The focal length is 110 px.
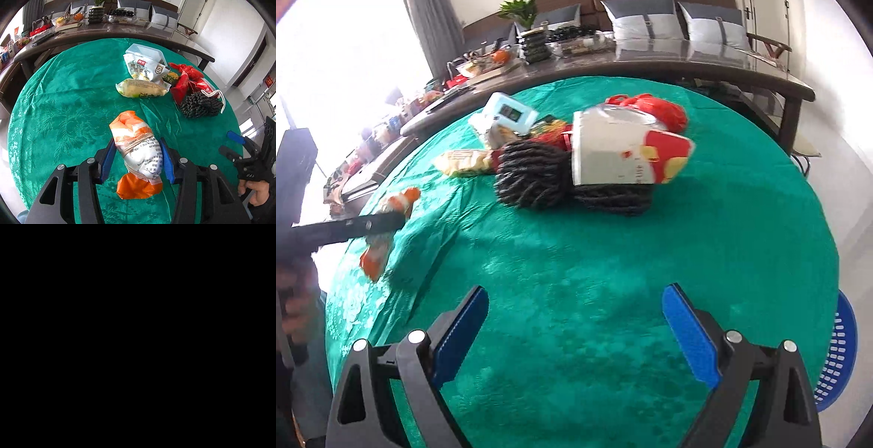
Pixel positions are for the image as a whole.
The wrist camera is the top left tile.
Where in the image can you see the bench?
(8, 75)

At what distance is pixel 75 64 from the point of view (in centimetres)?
21.6

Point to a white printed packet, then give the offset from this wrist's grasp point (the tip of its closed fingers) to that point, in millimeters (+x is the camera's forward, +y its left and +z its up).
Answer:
[140,67], offset (58, -6, 127)

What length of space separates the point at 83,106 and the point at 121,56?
0.645 ft

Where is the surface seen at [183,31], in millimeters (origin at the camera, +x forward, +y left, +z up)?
(1470, -901, 1686)

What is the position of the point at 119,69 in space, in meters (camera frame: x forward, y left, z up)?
(0.232, 0.043, 0.109)

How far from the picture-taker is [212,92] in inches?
7.18

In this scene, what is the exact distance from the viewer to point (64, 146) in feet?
0.384

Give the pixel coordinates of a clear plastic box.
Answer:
(146, 52)

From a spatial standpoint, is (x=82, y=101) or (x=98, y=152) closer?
(x=98, y=152)

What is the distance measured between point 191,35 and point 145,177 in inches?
134.84

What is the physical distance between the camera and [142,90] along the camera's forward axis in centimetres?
17.5

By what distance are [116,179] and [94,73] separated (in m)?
0.210

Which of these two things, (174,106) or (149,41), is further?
(149,41)

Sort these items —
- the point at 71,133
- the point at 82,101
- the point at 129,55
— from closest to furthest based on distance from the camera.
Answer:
the point at 71,133 → the point at 82,101 → the point at 129,55

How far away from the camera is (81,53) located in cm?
24.7

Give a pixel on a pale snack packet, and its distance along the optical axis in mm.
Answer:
(141, 88), 174 mm

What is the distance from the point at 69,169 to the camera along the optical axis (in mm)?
67

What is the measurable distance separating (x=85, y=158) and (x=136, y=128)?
0.263 ft

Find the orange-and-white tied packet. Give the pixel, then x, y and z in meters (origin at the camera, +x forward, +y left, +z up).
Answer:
[138, 155], at (0.096, 0.000, -0.038)

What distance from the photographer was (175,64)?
30.0cm

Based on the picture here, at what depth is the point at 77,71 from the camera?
0.201 meters
